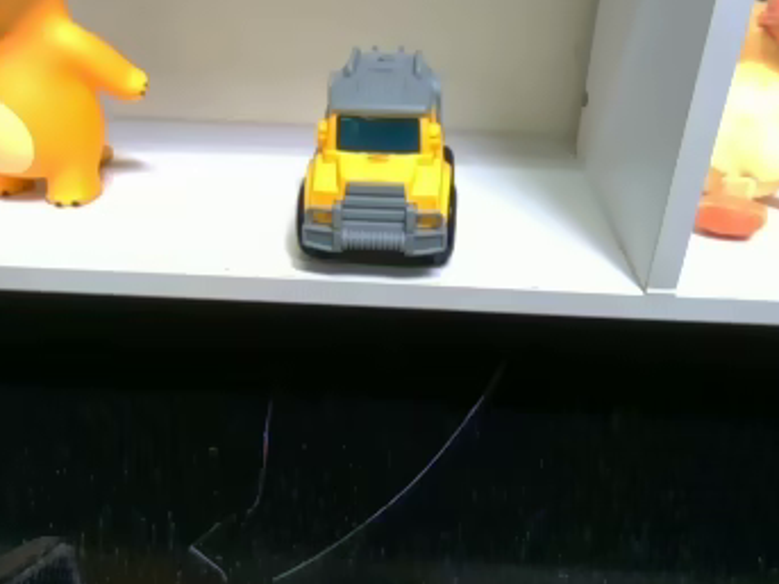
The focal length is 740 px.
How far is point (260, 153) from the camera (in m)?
0.409
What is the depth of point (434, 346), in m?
0.425
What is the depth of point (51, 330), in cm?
42.8
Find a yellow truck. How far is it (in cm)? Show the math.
Position in the image: (375, 194)
Opposite edges: (316, 151), (452, 160)
Size in the image = sqrt((452 - 316)^2 + (160 - 151)^2) = 136 px
Physical size: about 5.3 cm
Distance = focal length * physical size / size in the image = 740 * 5.3 / 136 = 28.8 cm
